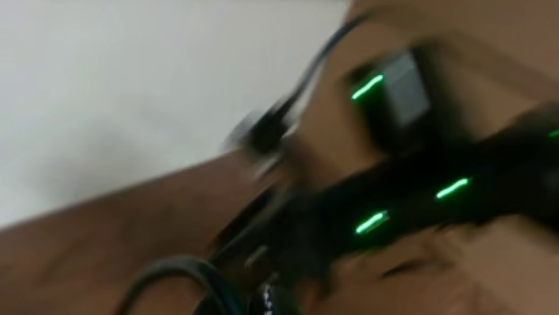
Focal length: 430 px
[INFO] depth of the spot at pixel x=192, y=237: 0.71 m
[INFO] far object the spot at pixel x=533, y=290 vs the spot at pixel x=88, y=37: The spot at pixel x=533, y=290
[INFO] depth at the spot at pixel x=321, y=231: 0.30 m
